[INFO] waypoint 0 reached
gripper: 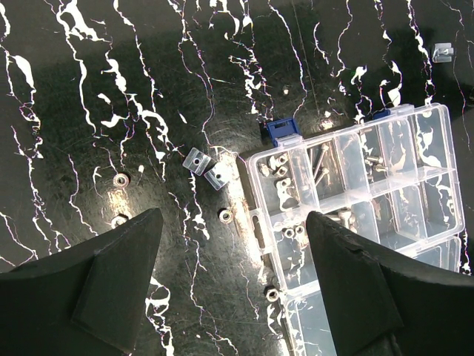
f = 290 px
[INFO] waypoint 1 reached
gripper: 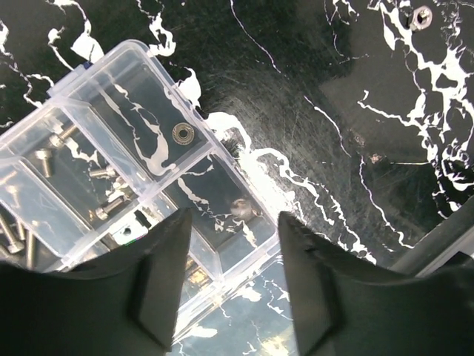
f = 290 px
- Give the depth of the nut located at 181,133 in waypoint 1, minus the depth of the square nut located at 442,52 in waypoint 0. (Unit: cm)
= -11.8
